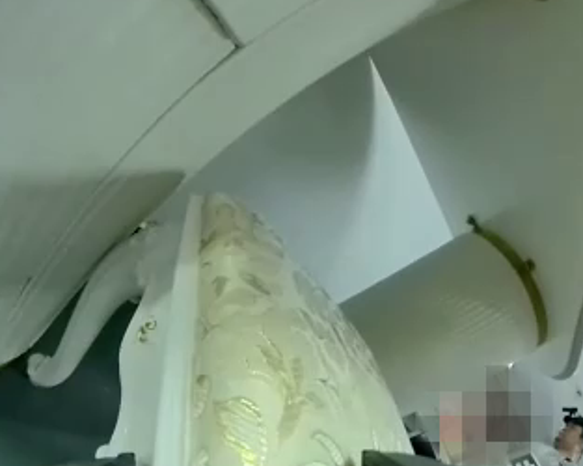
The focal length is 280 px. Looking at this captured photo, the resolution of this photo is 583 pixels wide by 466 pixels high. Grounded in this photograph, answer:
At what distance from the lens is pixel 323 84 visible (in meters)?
0.601

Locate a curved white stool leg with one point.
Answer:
(79,330)

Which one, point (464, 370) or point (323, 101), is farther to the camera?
point (323, 101)

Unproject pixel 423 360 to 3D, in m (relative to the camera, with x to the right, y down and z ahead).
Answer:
(0.238, 0.208, 0.441)

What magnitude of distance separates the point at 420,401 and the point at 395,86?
62.2cm

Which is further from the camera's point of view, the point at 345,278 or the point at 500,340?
the point at 345,278

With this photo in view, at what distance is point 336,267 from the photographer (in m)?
0.761

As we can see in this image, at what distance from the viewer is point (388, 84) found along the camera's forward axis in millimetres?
607

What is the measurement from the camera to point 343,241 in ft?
2.409

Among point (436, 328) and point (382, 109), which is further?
point (382, 109)

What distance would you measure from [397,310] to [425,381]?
0.140m

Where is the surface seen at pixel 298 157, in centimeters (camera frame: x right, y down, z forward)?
(1.9, -17.5, 67.3)

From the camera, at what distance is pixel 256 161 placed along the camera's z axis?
0.649 m

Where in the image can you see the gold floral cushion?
[265, 418]

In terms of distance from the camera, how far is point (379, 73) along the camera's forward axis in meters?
0.609

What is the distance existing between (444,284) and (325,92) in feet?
1.465

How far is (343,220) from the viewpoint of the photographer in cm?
73.2

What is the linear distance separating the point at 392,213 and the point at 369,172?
117mm

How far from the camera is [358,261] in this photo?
2.503 ft
